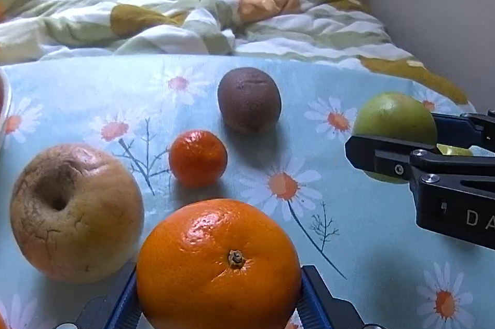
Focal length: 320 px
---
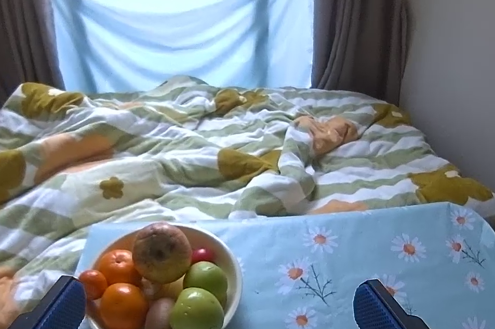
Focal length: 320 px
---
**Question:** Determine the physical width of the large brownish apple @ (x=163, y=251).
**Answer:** 7.0 centimetres.

